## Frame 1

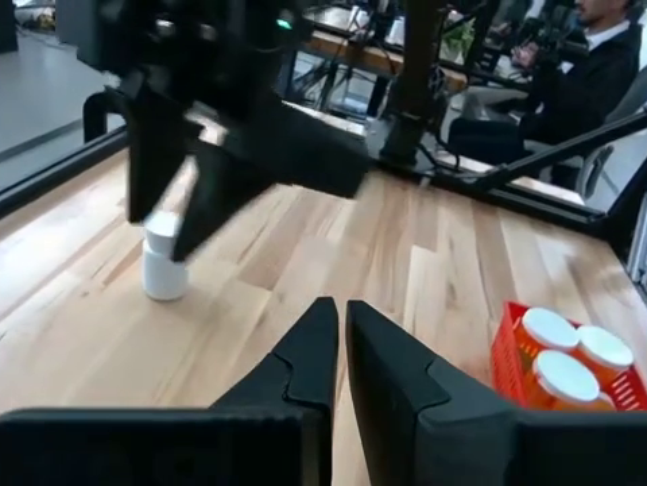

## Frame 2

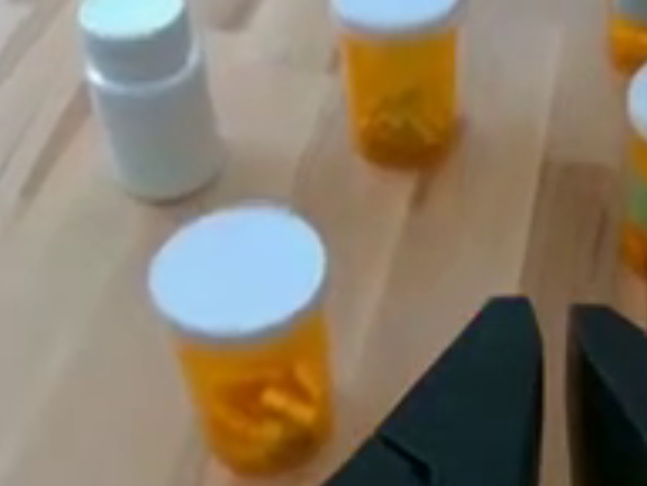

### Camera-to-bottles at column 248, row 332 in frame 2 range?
27.0 centimeters

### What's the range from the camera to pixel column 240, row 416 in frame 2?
30.0 centimeters

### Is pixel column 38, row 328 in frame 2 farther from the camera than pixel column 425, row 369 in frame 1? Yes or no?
yes

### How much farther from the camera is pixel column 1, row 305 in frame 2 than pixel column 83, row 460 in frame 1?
34.0 centimeters

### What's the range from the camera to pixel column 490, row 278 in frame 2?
36.0 centimeters

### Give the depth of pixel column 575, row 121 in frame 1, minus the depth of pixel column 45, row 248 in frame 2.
156.4 centimeters

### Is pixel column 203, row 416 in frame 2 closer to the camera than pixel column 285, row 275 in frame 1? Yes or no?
yes

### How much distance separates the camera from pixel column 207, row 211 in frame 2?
39.7 centimeters

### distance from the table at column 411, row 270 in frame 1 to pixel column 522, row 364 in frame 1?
18.1 centimeters

